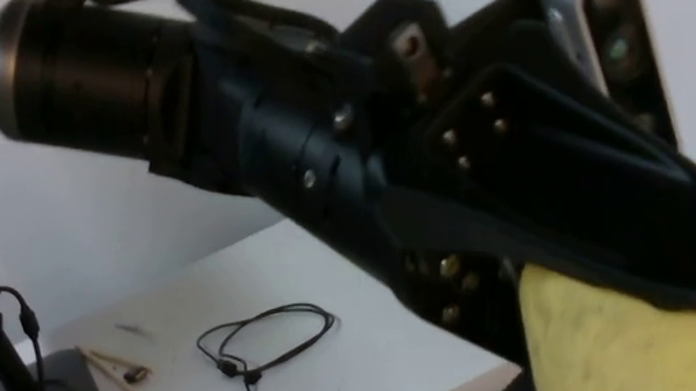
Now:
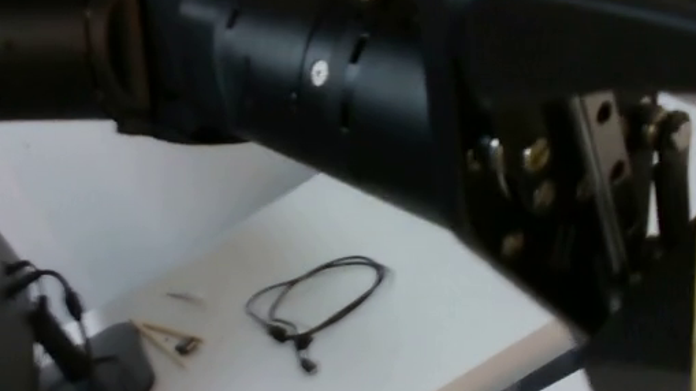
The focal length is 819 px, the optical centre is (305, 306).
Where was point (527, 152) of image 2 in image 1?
moved
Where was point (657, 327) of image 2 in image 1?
moved
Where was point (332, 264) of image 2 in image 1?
[282, 309]
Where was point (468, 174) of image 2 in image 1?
moved
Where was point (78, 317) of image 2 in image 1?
[33, 336]
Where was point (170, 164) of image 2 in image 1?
[124, 203]
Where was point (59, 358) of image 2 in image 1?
[6, 378]
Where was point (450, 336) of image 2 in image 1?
[392, 381]
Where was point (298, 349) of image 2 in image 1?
[247, 384]
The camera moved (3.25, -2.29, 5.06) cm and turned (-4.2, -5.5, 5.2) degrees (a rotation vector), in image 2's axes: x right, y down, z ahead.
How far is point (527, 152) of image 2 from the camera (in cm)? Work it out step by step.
In image 1: it moved, so can't triangulate
Depth: about 15.3 cm
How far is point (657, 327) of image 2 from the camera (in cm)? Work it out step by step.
In image 1: it moved, so can't triangulate
Depth: about 15.6 cm
